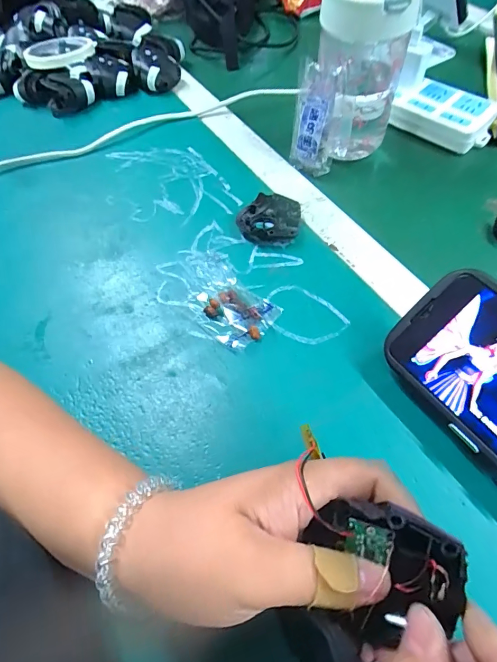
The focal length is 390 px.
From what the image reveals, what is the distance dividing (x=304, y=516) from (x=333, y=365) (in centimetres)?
15.7

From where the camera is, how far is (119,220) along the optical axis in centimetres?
40.1

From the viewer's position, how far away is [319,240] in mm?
371

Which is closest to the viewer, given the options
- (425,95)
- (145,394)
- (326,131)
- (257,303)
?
(145,394)

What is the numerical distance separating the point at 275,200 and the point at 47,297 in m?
0.23

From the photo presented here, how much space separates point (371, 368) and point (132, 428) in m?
0.18

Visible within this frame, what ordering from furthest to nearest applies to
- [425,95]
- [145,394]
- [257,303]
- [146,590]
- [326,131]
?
[425,95], [326,131], [257,303], [145,394], [146,590]

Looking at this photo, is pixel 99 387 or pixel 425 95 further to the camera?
pixel 425 95

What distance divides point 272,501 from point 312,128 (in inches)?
14.72

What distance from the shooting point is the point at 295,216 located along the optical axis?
37.8cm

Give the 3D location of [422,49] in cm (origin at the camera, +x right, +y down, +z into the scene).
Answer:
(18.9, -30.7, 42.8)

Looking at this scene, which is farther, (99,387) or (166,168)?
(166,168)

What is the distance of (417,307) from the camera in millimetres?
271

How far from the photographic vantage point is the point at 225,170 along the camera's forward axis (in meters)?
0.43

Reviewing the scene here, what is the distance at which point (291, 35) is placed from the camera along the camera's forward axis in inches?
24.23

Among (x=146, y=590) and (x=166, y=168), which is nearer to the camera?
(x=146, y=590)

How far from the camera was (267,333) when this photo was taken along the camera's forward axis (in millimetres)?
317

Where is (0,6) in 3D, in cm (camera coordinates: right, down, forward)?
(-41.7, -54.6, 66.0)

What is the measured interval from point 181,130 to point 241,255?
22.6 cm

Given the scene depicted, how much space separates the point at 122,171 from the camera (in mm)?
449

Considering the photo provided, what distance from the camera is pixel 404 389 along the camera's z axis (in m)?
0.28

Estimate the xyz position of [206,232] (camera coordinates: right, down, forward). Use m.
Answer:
(-0.041, -0.097, 0.385)

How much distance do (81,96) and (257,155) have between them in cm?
25.6
